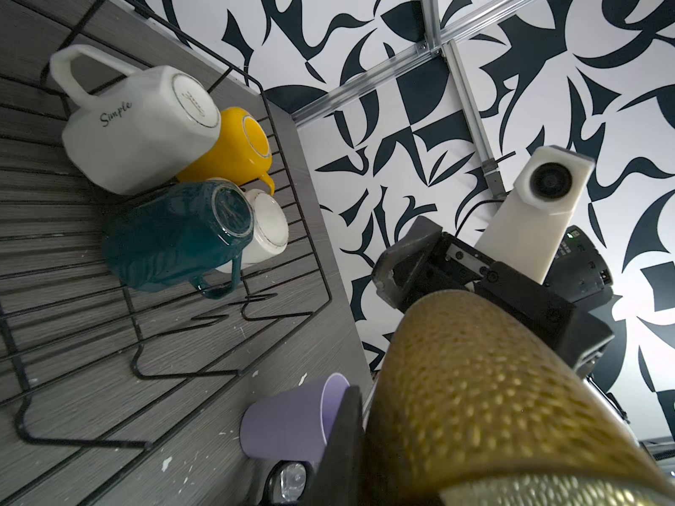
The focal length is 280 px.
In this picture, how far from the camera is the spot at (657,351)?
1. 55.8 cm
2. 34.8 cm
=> 1
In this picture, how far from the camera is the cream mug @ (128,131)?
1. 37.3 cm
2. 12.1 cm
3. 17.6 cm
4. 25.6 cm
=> 4
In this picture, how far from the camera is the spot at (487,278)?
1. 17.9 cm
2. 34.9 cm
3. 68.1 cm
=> 1
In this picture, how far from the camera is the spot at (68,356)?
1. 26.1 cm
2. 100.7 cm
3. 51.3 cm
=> 1
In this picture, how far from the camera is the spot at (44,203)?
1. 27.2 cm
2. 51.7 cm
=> 1
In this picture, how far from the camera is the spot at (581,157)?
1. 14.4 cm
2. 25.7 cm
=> 1
